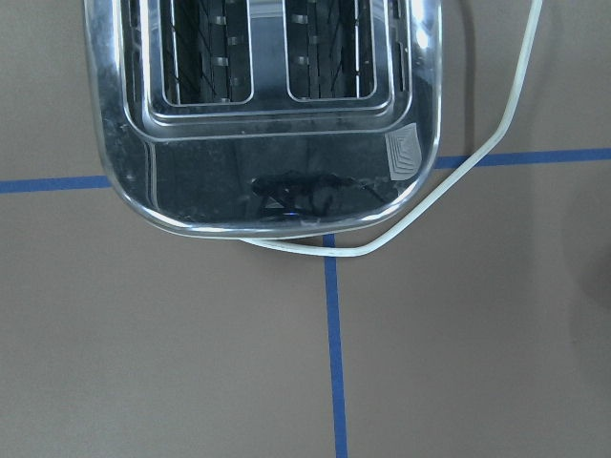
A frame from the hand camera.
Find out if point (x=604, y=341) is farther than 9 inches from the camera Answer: Yes
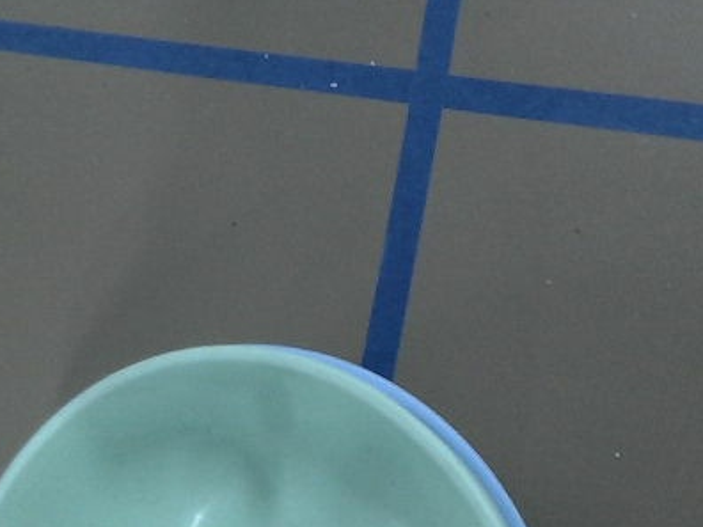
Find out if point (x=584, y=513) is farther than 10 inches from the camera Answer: No
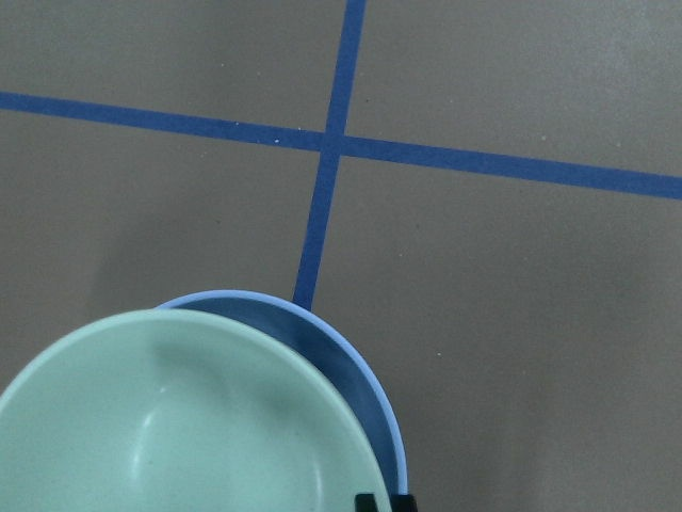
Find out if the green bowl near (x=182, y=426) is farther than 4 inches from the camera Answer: Yes
